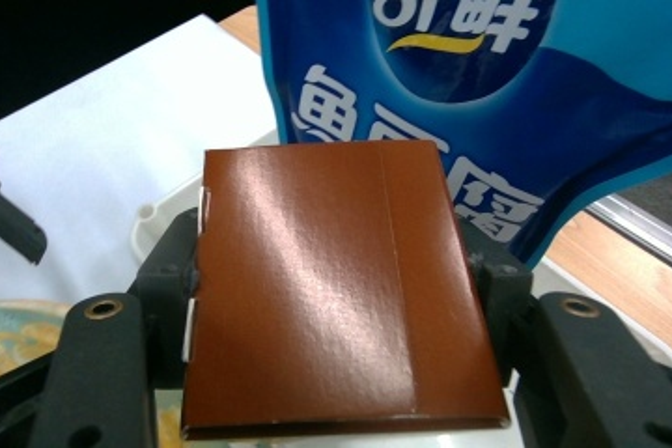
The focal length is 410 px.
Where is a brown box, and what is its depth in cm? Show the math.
Pixel: (333, 290)
Opposite edges: (195, 293), (473, 282)
Size in the image = √((473 − 195)² + (293 − 282)²) = 278 px
Real size ≈ 5.4 cm
Distance = focal length × real size ÷ size in the image = 410 × 5.4 ÷ 278 = 8.0 cm
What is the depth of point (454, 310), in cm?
7.5
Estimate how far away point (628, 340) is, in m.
0.06
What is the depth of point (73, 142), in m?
0.41
